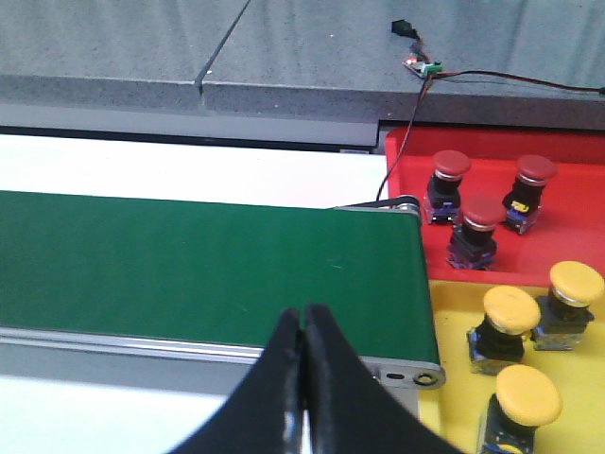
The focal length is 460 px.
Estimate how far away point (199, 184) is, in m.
0.57
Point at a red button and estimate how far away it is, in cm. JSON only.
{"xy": [536, 167], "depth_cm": 45.2}
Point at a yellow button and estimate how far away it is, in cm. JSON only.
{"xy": [527, 396], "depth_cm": 28.3}
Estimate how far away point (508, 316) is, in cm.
32.8
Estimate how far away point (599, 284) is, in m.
0.34
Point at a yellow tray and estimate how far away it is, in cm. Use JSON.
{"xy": [452, 409], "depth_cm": 35.5}
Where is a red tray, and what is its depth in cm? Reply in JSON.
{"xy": [568, 232], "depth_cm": 49.2}
